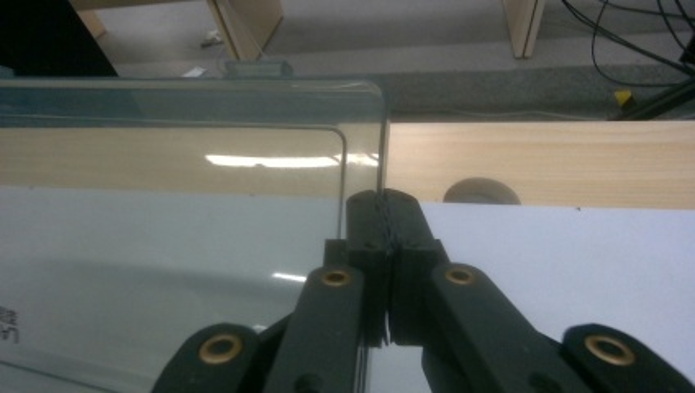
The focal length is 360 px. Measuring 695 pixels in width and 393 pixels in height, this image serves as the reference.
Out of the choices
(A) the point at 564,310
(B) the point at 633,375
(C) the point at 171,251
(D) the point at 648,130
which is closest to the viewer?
(B) the point at 633,375

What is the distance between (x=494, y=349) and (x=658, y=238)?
187 millimetres

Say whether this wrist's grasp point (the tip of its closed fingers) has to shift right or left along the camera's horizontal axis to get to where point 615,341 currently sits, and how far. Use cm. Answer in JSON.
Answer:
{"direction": "right", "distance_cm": 3.5}

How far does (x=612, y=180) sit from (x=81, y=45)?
1346 millimetres

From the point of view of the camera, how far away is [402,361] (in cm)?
16.5

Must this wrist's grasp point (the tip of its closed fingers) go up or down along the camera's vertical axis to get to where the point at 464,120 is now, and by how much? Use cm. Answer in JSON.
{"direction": "up", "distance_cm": 28.3}

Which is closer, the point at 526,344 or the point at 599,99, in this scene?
the point at 526,344

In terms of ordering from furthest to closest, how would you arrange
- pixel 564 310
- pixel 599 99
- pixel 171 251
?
pixel 599 99 > pixel 171 251 > pixel 564 310

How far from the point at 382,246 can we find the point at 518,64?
1.574 meters

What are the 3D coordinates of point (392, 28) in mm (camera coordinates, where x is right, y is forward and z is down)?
(227, 1744, -834)

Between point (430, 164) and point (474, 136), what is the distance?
0.148 feet

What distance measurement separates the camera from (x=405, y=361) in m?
0.165

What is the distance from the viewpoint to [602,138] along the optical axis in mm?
256

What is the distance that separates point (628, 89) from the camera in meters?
1.207

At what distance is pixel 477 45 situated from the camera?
153.8 cm

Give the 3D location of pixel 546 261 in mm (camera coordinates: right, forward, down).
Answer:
(104, 184, 33)

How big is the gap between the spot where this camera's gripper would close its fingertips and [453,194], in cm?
14.7

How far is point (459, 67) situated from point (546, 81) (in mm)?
327

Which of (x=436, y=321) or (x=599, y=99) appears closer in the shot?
(x=436, y=321)

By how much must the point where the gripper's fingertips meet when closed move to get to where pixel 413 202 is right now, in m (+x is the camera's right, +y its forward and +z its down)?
(0.011, -0.006, -0.007)

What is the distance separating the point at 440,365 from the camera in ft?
0.233

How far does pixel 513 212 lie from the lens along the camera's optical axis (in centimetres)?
20.4

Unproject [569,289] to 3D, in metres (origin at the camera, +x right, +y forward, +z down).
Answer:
(0.109, 0.173, 0.045)

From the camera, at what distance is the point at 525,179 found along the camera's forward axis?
24.5 cm

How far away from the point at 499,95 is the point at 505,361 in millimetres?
1421

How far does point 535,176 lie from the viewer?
0.802 feet

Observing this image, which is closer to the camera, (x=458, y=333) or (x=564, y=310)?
(x=458, y=333)
